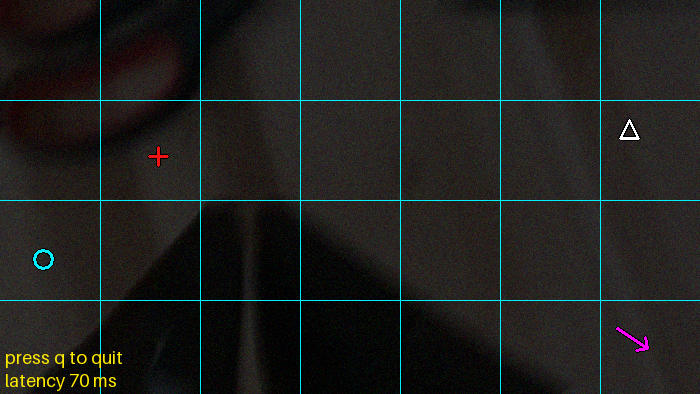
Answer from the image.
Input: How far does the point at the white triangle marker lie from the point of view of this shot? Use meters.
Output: 0.246 metres.
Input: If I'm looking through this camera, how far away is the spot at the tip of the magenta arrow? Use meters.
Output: 0.248 metres.
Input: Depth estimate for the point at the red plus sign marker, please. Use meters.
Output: 0.252 metres.
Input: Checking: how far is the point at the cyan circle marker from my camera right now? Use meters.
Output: 0.255 metres.
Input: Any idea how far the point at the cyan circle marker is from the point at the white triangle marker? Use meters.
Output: 0.184 metres.
